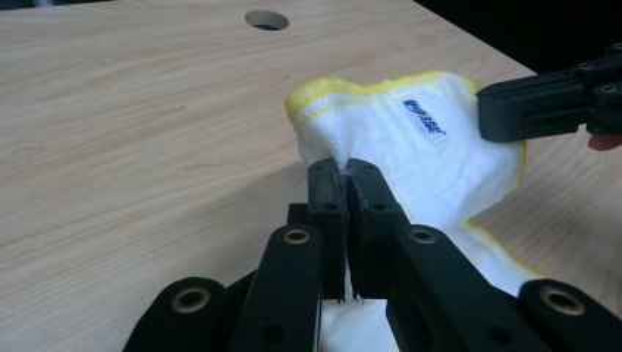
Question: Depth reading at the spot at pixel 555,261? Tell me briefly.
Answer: Around 8in.

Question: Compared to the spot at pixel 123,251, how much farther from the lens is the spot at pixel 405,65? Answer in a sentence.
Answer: The spot at pixel 405,65 is farther by 7in.

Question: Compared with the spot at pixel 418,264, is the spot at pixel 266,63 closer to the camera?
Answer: no

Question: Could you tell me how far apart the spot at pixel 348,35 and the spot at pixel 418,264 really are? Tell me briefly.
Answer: Looks like 14in.

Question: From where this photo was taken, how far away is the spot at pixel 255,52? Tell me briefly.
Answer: Around 12in.

